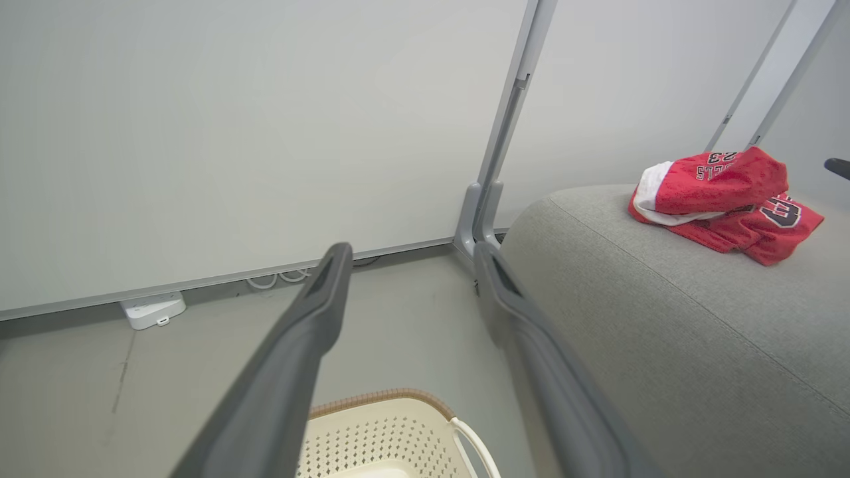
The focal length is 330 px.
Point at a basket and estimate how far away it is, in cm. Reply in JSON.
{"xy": [385, 433], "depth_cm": 43.3}
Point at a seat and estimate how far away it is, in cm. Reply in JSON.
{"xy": [706, 334], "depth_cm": 35.2}
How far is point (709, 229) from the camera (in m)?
0.443
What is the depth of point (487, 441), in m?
0.520
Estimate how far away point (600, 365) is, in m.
0.455
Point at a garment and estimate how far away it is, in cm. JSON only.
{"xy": [712, 194], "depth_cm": 41.5}
